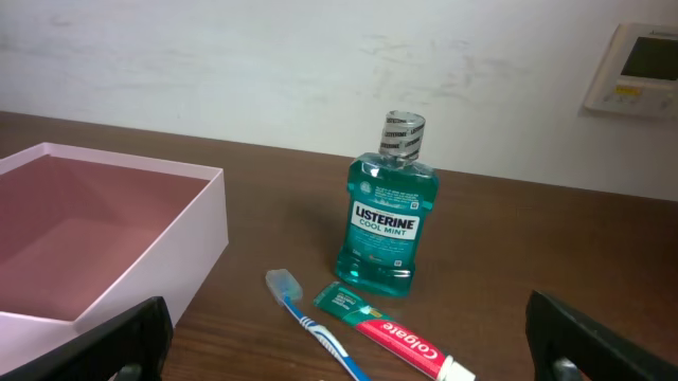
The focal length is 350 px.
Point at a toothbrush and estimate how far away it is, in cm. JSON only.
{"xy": [281, 282], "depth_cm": 32.8}
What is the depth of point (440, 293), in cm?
34.8
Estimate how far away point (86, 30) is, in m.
0.577
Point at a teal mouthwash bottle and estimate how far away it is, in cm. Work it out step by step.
Pixel: (392, 181)
Edge pixels: (347, 190), (428, 212)
Size in the image = √((428 − 347)² + (212 − 190)²) = 84 px
Physical size ≈ 7.1 cm
Distance = focal length × physical size ÷ size in the image = 350 × 7.1 ÷ 84 = 29.6 cm
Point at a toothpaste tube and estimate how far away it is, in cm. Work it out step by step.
Pixel: (379, 328)
Edge pixels: (388, 349), (403, 326)
Size in the image = √((403 − 388)² + (349 − 326)²) = 27 px
Physical size ≈ 2.2 cm
Distance = focal length × physical size ÷ size in the image = 350 × 2.2 ÷ 27 = 28.5 cm
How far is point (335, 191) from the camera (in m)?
0.516
